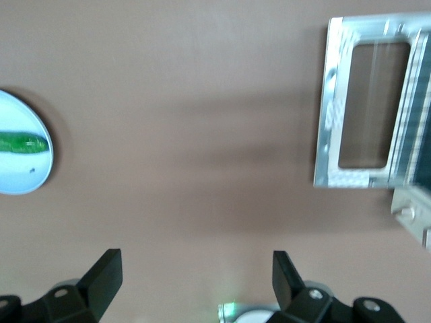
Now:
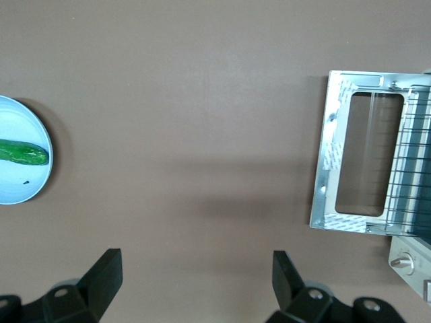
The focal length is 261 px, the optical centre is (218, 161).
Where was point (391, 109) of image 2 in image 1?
[396, 57]
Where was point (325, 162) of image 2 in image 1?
[327, 120]
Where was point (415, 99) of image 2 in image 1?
[423, 46]
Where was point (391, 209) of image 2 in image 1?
[394, 162]
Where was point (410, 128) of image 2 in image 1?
[416, 77]
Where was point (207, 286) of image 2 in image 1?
[220, 246]
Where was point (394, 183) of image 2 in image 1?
[398, 135]
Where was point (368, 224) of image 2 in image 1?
[371, 178]
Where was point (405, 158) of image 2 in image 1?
[410, 109]
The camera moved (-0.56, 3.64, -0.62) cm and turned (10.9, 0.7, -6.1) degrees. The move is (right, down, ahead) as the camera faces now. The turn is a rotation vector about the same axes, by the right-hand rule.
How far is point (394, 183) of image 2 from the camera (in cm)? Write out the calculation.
Same point in image 1: (398, 135)
Lens distortion: small
Without the rotation = (398, 135) rotated by (-10.9, -0.7, 6.1) degrees = (394, 204)
Parallax in y = 204 - 183 = 21 px
Pixels from centre = 204 - 161 = 43 px
Depth = (focal length * move down - pixels from centre * move ahead) / parallax = (261 * 3.64 - 43 * (-0.62)) / 21 = (950.04 - (-26.66)) / 21 = 976.7 / 21 = 46.5 cm
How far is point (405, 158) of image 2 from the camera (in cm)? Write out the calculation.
Same point in image 1: (410, 109)
Lens distortion: small
Without the rotation = (410, 109) rotated by (-10.9, -0.7, 6.1) degrees = (405, 179)
Parallax in y = 179 - 158 = 21 px
Pixels from centre = 179 - 161 = 18 px
Depth = (focal length * move down - pixels from centre * move ahead) / parallax = (261 * 3.64 - 18 * (-0.62)) / 21 = (950.04 - (-11.16)) / 21 = 961.2 / 21 = 45.8 cm
